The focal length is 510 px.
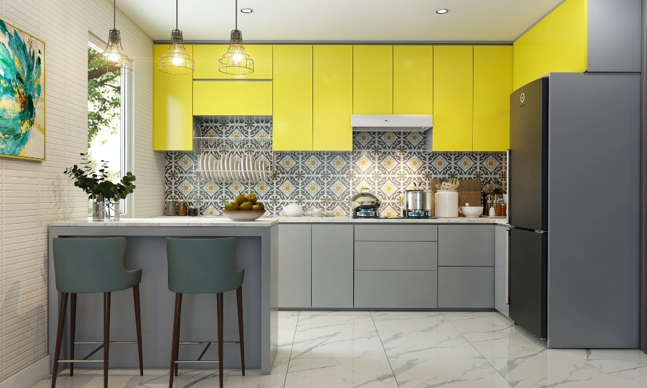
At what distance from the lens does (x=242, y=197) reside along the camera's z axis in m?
3.23

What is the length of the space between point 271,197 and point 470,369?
278 cm

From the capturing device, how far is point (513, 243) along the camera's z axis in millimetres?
4078

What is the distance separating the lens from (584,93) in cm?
354

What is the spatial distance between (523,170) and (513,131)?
0.38 m

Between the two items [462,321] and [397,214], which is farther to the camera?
[397,214]

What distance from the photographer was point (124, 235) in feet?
10.2

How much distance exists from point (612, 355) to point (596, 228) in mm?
867

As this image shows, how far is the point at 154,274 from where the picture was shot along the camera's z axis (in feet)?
10.5

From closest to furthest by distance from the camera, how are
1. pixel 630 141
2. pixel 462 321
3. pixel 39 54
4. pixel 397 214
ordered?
pixel 39 54 < pixel 630 141 < pixel 462 321 < pixel 397 214

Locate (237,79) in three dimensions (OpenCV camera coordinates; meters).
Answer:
(-0.84, -1.13, 4.96)

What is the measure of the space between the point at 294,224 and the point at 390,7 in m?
2.05

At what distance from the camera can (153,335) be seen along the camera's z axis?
318 cm

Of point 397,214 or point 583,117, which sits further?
point 397,214

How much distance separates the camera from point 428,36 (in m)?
4.86

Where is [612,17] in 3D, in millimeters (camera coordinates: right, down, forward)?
(2029, -1242, 3568)

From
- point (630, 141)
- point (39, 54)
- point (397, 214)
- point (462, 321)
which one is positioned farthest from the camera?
point (397, 214)

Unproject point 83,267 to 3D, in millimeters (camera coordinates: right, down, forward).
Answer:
(-1318, 404, 2785)

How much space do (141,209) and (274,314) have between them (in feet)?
6.43

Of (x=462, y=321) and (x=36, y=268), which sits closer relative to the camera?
(x=36, y=268)

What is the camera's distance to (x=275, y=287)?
3.30 meters

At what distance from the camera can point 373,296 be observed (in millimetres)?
4684

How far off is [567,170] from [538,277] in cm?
78
